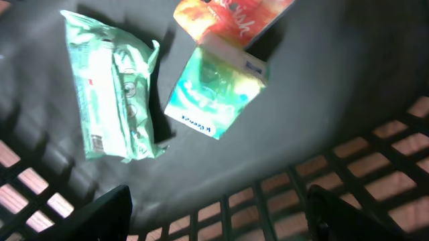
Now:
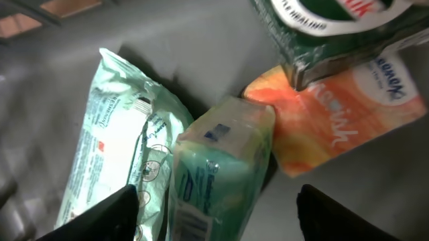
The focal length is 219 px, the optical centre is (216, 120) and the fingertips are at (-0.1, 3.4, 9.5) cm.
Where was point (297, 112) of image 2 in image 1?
[211, 18]
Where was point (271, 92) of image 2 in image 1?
[190, 9]
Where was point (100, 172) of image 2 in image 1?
[97, 100]
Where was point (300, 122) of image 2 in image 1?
[215, 25]
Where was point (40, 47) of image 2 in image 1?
[16, 23]
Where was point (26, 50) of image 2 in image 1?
[7, 29]
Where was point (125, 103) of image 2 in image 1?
[94, 46]
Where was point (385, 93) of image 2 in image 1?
out of view
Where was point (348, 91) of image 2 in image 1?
out of view
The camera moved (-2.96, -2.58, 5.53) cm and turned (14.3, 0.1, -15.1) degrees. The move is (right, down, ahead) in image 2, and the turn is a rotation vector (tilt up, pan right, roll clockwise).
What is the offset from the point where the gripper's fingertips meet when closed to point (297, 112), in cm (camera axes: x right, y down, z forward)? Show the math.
Same point in image 1: (211, 18)
Lens distortion: small
Without the rotation = (211, 18) rotated by (-14.3, -0.1, 15.1) degrees = (229, 80)
Shift in x = 229 - 297 = -68 px
Pixels from centre = 229 - 216 = 13 px
Depth = (focal length · move right - pixels from centre · move ahead) / shift = (219 · (-2.96) - 13 · 5.53) / (-68) = (-648.24 - 71.89) / (-68) = -720.13 / (-68) = 10.6 cm
Right of the camera = (x - centre x) · depth / focal length = (297 - 216) · 10.6 / 219 = 3.9 cm
Down from the camera = (y - centre y) · depth / focal length = (112 - 120) · 10.6 / 219 = -0.4 cm
Offset = (right, down, depth) - fingertips = (3.9, -0.4, 10.6) - (-0.1, 3.4, 9.5) = (4.0, -3.8, 1.1) cm
Between the fingers? no
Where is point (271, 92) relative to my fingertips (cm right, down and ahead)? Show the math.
Same point in image 1: (190, 9)
Lens distortion: small
Without the rotation = (190, 9) rotated by (-14.3, -0.1, 15.1) degrees = (212, 68)
Shift in x = 212 - 271 = -59 px
Pixels from centre = 212 - 216 = -4 px
Depth = (focal length · move right - pixels from centre · move ahead) / shift = (219 · (-2.96) - (-4) · 5.53) / (-59) = (-648.24 - (-22.12)) / (-59) = -626.12 / (-59) = 10.6 cm
Right of the camera = (x - centre x) · depth / focal length = (271 - 216) · 10.6 / 219 = 2.7 cm
Down from the camera = (y - centre y) · depth / focal length = (92 - 120) · 10.6 / 219 = -1.4 cm
Offset = (right, down, depth) - fingertips = (2.7, -1.4, 10.6) - (-0.1, 3.4, 9.5) = (2.8, -4.8, 1.1) cm
Between the fingers? no
